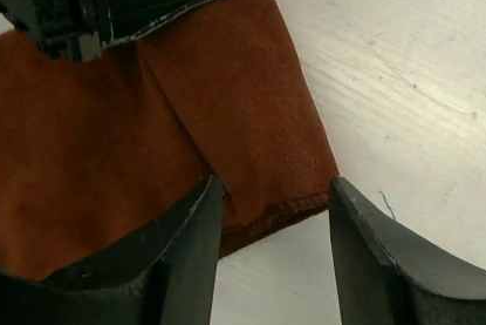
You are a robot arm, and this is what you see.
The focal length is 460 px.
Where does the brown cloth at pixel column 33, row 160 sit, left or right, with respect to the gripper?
left
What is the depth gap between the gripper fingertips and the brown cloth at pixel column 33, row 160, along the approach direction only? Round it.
2 in
